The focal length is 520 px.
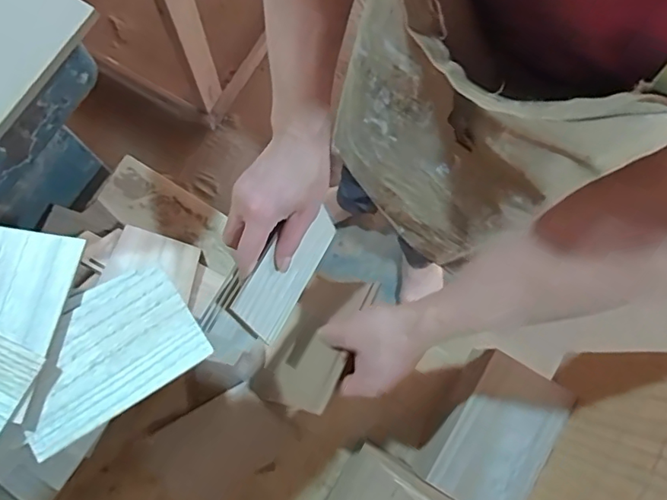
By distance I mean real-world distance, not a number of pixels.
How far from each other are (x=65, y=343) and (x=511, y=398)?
1.477 feet

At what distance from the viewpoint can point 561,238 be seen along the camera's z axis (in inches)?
15.58

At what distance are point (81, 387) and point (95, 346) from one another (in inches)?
1.37

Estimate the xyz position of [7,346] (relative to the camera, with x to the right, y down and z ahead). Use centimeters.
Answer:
(-26.8, 8.0, 41.0)

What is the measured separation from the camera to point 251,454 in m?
0.618

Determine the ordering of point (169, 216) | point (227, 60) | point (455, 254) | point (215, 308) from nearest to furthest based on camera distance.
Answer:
point (215, 308) → point (169, 216) → point (455, 254) → point (227, 60)

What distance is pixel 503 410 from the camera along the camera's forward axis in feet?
1.865

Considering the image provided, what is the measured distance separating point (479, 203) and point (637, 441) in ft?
1.220

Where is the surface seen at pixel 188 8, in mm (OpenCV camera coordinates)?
(-285, -477, 1008)

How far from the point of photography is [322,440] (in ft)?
2.030

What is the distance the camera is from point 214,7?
58.22 inches

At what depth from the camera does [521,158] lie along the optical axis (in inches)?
23.30

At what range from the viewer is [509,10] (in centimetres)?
32.7

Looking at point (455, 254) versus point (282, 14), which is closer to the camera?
point (282, 14)

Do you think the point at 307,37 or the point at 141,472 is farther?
the point at 141,472

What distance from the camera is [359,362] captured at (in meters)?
0.518

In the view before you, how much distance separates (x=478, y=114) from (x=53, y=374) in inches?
18.90

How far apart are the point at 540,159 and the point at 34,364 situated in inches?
21.02

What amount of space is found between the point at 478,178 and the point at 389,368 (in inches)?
13.07

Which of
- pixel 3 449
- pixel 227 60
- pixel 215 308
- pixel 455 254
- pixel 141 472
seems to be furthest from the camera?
pixel 227 60

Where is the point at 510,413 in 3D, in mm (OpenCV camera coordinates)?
(188, 175, 568)

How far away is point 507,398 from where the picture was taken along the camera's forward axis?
57.3cm

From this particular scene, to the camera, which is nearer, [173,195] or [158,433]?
[158,433]
